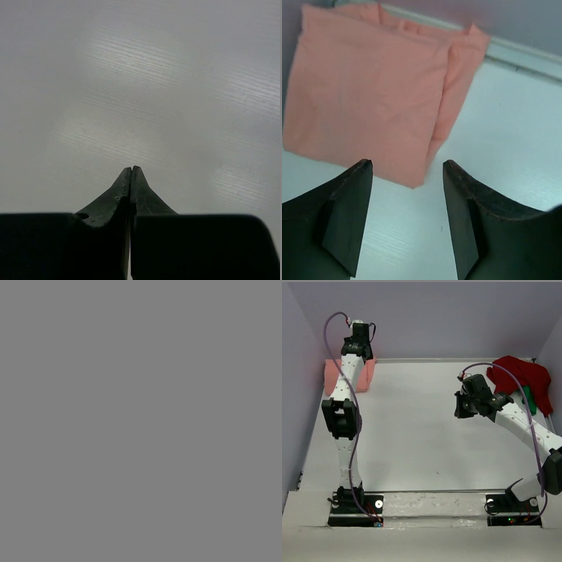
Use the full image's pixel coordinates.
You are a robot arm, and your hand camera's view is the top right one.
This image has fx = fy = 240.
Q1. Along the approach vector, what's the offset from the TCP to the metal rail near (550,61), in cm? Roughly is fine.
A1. 22

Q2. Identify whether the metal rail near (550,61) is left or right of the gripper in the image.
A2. right

